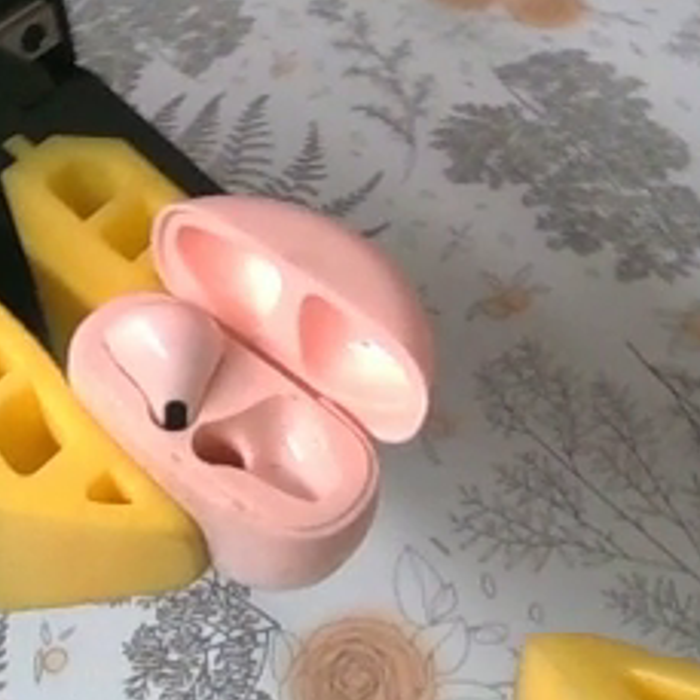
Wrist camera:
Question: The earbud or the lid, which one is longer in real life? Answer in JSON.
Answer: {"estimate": "lid"}

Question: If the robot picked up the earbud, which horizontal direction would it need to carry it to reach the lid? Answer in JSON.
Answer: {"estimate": "right"}

